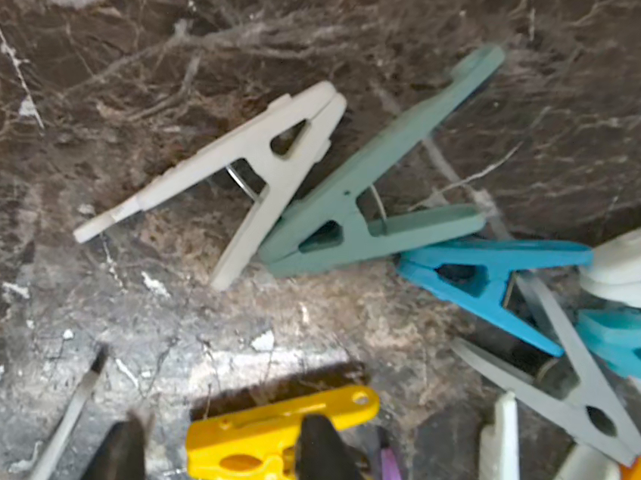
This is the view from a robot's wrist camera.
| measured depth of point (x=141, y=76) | 13.2cm |
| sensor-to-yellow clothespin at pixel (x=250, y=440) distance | 15.1cm |
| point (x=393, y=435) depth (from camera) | 17.2cm |
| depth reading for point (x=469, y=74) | 13.3cm |
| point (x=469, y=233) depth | 14.6cm |
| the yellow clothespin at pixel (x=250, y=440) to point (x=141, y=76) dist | 10.0cm |
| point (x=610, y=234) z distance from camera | 16.6cm |
